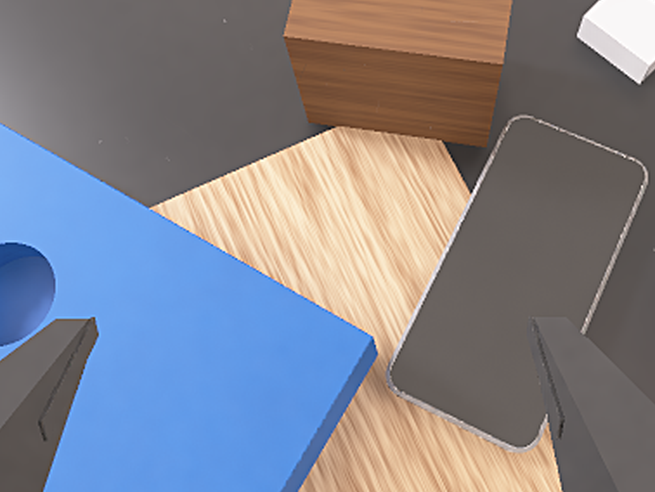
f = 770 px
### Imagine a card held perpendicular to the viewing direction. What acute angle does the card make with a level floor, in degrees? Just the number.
19

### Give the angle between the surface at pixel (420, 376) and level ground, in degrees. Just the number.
0

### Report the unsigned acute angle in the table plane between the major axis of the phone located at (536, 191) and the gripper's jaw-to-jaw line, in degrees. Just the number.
63

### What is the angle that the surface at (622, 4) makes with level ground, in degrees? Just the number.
0

